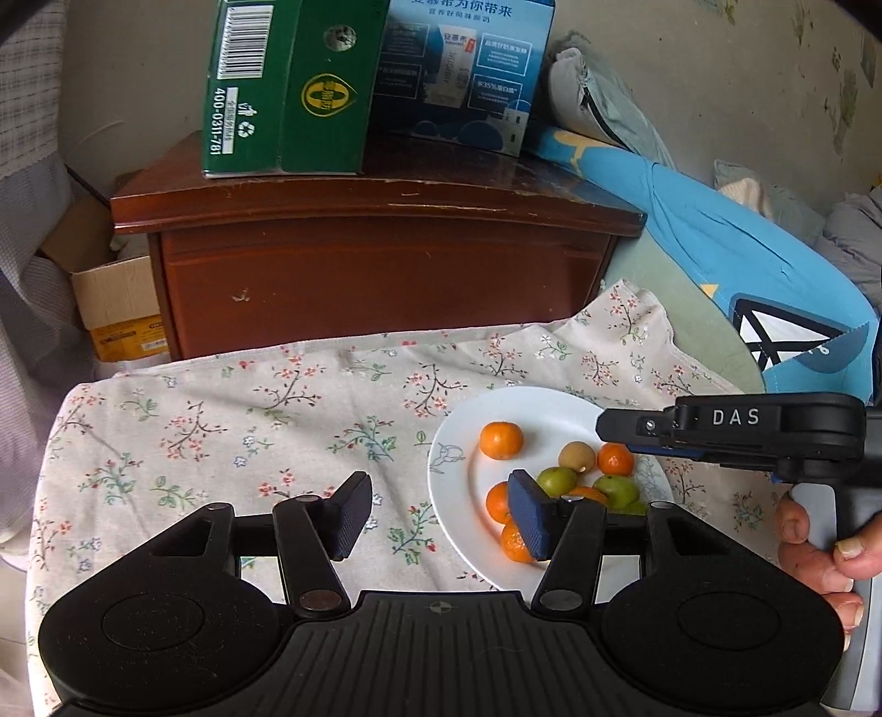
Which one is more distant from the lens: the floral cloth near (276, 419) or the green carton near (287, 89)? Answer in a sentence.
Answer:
Between the floral cloth near (276, 419) and the green carton near (287, 89), the greater distance from the camera belongs to the floral cloth.
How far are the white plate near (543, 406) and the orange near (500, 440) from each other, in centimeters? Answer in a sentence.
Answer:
Between the white plate near (543, 406) and the orange near (500, 440), the distance is 7.5 cm.
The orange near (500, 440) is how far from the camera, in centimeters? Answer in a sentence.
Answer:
In this image, the depth of the orange near (500, 440) is roughly 29.8 cm.
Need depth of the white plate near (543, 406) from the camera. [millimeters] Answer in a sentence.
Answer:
The white plate near (543, 406) lies at roughly 353 mm from the camera.
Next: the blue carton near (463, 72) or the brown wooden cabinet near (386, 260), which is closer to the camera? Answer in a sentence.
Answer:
Of the blue carton near (463, 72) and the brown wooden cabinet near (386, 260), nearest the camera position is the brown wooden cabinet.
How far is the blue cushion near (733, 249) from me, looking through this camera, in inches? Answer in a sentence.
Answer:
Seen from the camera, the blue cushion near (733, 249) lies at a depth of 11.5 in.
